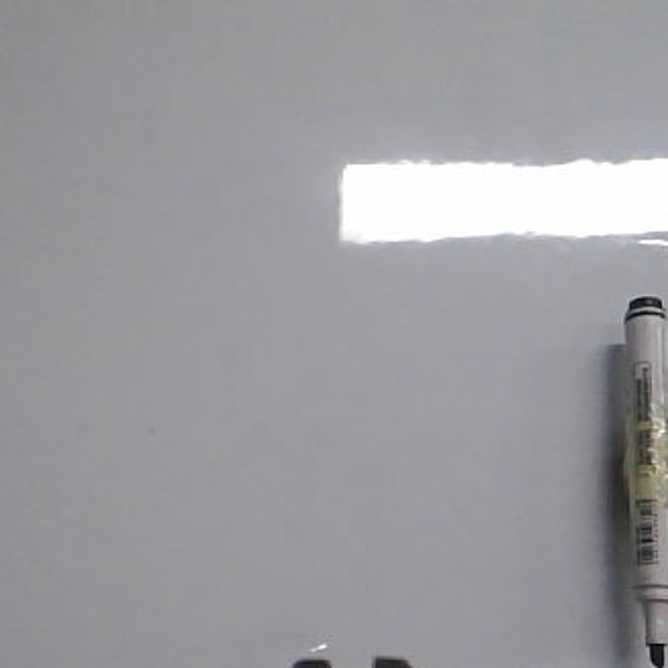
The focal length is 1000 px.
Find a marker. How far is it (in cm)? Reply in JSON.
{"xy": [648, 437], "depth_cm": 35.5}
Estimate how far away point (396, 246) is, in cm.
40.4
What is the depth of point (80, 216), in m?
0.399
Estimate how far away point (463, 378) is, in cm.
38.5
